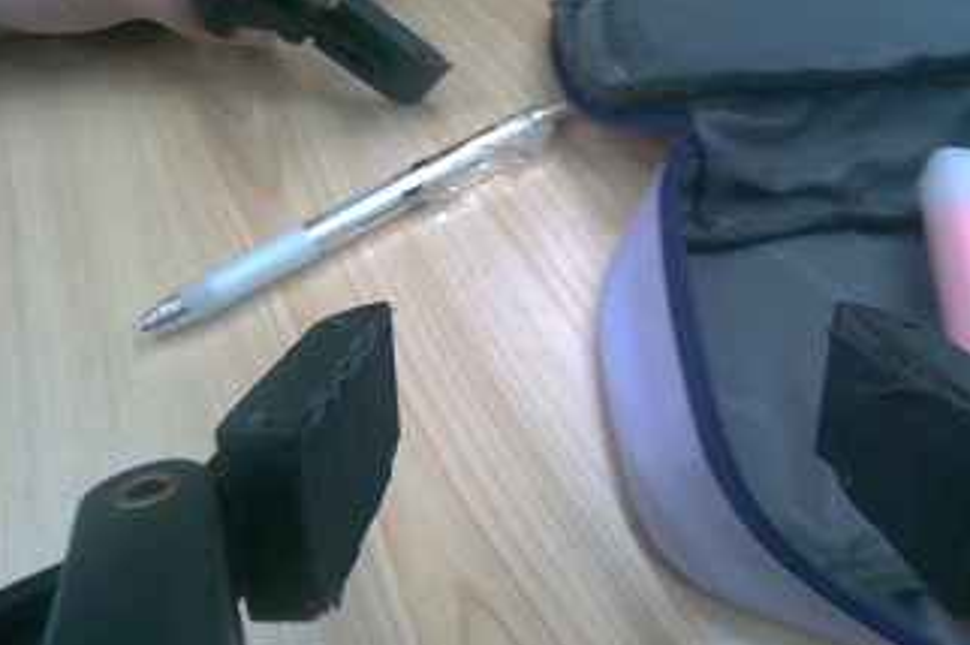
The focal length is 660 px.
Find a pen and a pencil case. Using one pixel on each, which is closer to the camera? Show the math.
Pen: at (480, 155), depth ≈ 20.5 cm
Pencil case: at (823, 64), depth ≈ 18.1 cm
Comparison: 18.1 < 20.5
Answer: pencil case
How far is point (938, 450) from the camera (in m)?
0.075
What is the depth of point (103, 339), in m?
0.183
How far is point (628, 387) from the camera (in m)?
0.152
